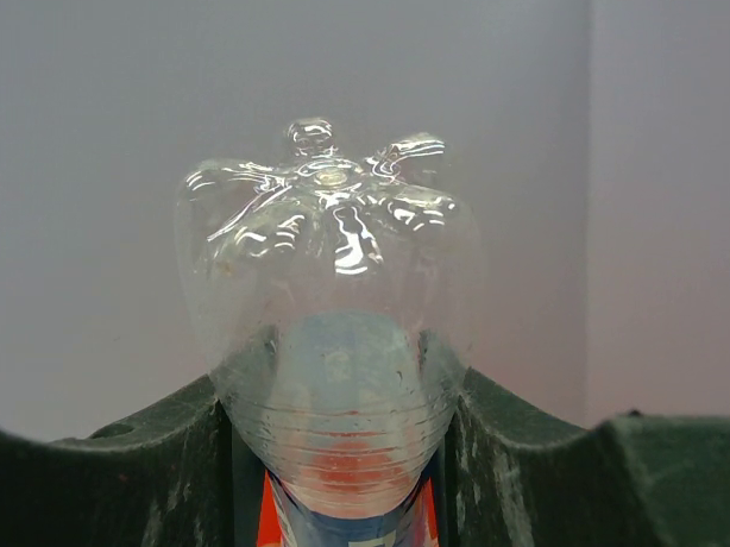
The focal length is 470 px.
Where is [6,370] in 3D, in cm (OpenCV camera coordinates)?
(-42.6, 11.5, 55.1)

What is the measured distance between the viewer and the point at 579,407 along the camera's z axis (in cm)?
70.1

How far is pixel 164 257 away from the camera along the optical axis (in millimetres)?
549

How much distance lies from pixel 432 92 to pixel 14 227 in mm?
491

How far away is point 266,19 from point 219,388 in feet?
1.67

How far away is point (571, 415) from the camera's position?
702 mm

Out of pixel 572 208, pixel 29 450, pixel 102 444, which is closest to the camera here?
pixel 29 450

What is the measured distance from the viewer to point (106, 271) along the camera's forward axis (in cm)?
54.1

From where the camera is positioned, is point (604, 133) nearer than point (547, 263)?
Yes

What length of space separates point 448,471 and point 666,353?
0.55 m

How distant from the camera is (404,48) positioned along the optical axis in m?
0.53

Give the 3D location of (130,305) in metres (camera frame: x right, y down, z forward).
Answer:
(-0.280, 0.038, 0.557)

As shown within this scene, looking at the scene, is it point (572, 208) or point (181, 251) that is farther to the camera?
point (572, 208)

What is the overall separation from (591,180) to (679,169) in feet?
0.37

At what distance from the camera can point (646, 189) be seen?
54.1 centimetres

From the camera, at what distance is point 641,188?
0.55m

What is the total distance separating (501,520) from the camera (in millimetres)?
61

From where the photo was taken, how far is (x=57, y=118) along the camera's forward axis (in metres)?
0.49

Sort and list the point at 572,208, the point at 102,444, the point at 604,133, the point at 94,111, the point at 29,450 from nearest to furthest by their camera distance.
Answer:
the point at 29,450
the point at 102,444
the point at 94,111
the point at 604,133
the point at 572,208

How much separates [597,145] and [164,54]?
52.1 cm

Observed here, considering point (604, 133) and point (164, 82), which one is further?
point (604, 133)

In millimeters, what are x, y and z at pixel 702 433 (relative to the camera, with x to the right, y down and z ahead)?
(24, 11, 33)

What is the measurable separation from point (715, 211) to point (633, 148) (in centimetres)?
11.8
